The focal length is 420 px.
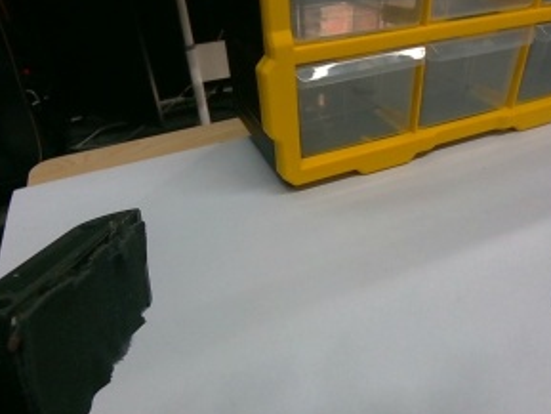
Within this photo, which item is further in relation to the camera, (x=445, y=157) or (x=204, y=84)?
(x=204, y=84)

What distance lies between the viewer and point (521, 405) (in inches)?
7.69

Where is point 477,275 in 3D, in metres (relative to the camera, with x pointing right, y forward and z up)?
(0.137, 0.267, -0.046)

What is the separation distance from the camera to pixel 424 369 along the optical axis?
0.713 feet

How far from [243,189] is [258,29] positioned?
5.28 inches

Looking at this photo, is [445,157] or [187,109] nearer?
[445,157]

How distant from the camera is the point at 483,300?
250 millimetres

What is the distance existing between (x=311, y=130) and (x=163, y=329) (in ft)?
0.624

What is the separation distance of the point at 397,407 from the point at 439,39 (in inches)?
11.19

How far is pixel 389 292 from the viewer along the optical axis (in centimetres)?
26.3

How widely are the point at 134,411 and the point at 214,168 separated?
0.235 metres

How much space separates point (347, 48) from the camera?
31.0 cm

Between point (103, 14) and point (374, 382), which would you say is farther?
point (103, 14)

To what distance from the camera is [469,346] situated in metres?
0.225

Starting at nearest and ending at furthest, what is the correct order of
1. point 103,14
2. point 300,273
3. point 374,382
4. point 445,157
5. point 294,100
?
point 374,382
point 300,273
point 294,100
point 445,157
point 103,14

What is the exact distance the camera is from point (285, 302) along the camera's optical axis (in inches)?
10.45

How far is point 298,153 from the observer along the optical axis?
0.340m

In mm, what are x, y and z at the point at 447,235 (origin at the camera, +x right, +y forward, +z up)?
(129, 301, -22)

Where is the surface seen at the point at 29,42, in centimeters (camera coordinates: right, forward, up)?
(-94.6, 169.4, 63.5)

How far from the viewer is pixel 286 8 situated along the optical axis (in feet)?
0.920

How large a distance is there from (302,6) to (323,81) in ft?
0.175

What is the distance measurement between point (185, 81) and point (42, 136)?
0.602 m

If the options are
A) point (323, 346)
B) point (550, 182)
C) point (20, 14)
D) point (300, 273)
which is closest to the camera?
point (323, 346)
